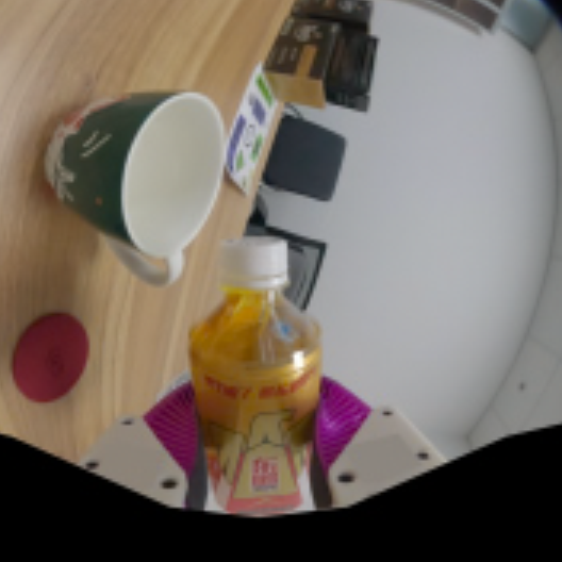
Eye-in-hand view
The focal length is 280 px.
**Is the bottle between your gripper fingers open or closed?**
Closed, with its cap on

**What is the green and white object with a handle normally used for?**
It is normally used for drinking hot or cold beverages.

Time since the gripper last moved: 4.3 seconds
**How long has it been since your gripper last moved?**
4.3 seconds

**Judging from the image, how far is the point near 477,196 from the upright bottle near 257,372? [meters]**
1.83

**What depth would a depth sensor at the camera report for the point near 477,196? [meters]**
1.33

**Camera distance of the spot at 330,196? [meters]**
1.29

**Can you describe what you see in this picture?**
A gripper with purple fingers is holding a bottle of amber drink beside a wooden table with a green mug and a red disc on it.

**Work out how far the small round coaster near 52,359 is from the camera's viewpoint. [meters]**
0.16

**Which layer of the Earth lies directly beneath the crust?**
The mantle

